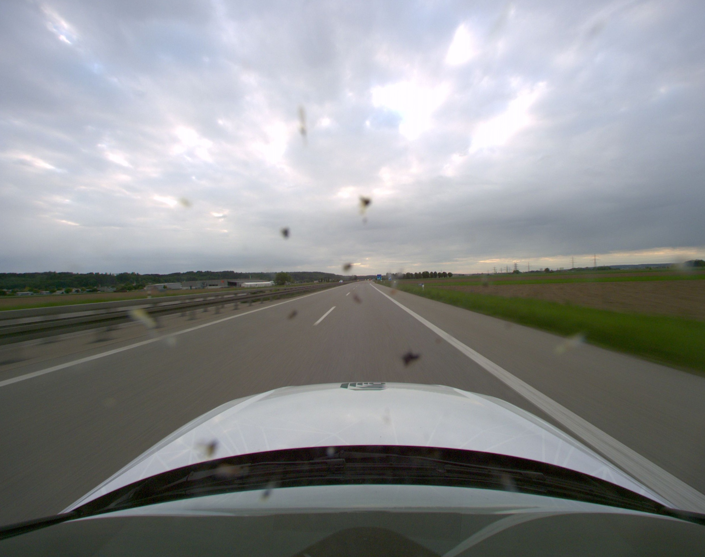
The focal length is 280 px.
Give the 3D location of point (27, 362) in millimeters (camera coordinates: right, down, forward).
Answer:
(-6099, 1562, 5342)

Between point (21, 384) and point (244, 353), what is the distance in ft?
10.1

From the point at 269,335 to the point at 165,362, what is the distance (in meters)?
2.76

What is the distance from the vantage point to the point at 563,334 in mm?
7146

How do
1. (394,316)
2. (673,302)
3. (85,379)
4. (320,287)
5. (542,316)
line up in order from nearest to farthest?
(85,379) → (542,316) → (394,316) → (673,302) → (320,287)

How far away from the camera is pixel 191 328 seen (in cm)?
901

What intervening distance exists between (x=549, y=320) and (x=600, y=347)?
264 centimetres

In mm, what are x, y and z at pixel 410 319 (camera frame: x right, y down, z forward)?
(2170, 1504, 10170)

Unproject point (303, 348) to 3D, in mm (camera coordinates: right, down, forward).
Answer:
(-1064, 1515, 6076)

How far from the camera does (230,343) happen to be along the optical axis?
22.0 feet

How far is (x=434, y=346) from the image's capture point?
19.8 ft

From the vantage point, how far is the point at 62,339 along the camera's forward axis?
28.3 ft

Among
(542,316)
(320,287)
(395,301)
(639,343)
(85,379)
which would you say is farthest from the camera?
(320,287)

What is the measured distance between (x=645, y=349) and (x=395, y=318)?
21.7 ft

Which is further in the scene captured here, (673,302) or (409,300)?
(673,302)

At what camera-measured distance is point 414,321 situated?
967 cm

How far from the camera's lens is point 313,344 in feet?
21.0

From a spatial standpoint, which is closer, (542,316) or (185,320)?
(542,316)

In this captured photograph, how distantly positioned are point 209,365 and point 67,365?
2.63 meters

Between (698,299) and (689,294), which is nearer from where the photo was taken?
(698,299)

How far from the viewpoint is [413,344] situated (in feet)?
20.5

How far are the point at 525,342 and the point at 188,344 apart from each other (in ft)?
26.1

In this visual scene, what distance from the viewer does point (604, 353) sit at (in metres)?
5.29
